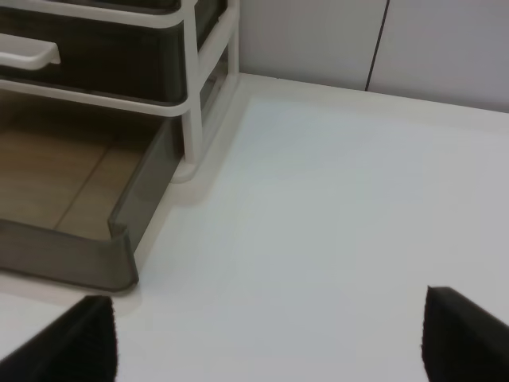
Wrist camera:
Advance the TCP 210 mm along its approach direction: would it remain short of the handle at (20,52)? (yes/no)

yes

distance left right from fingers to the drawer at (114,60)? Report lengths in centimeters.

left: 12 cm

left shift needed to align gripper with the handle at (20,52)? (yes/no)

yes

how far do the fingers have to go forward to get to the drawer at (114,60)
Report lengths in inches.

13 in

